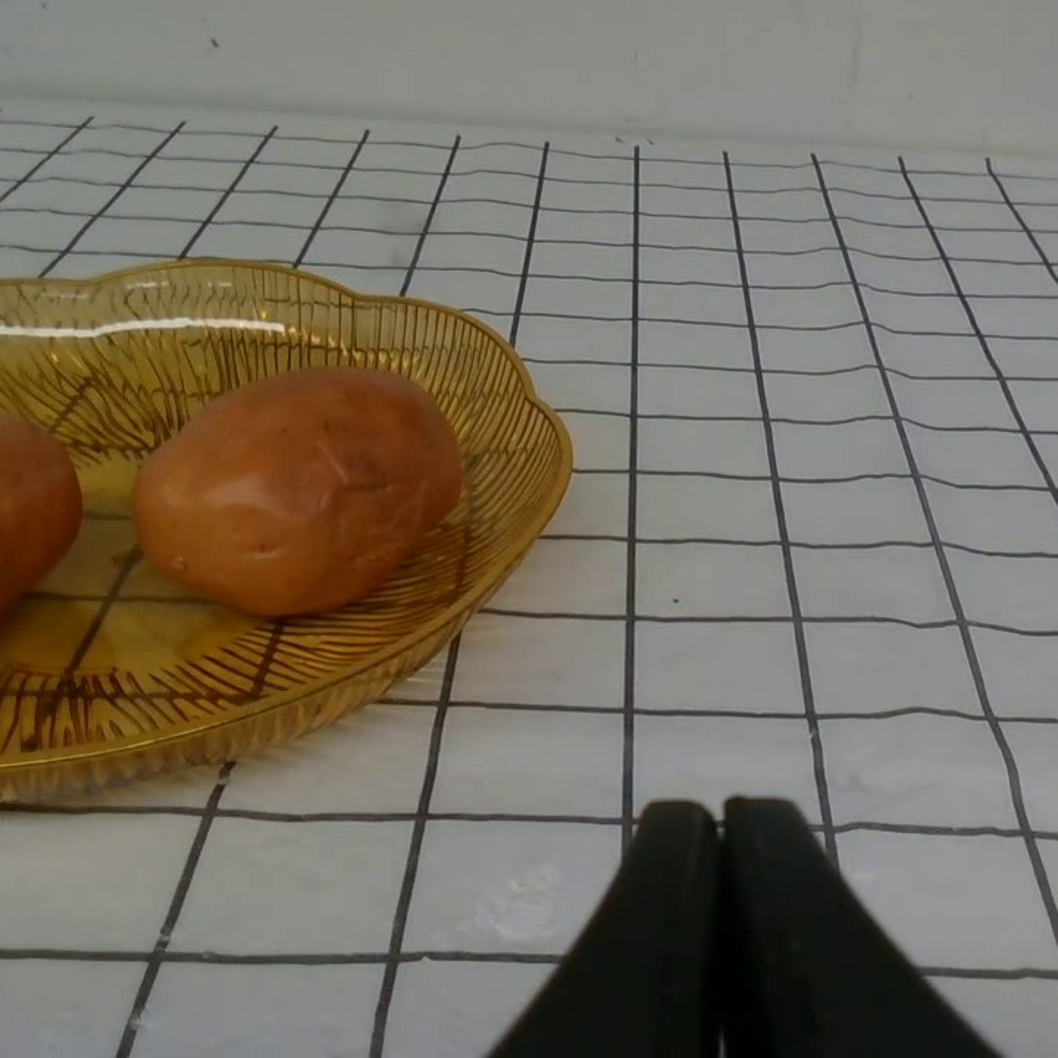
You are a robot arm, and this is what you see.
the potato seen at (300,487) width (millimetres):
80
viewer distance to the potato seen at (300,487) (millimetres):
332
the amber plate camera depth (millimetres):
344
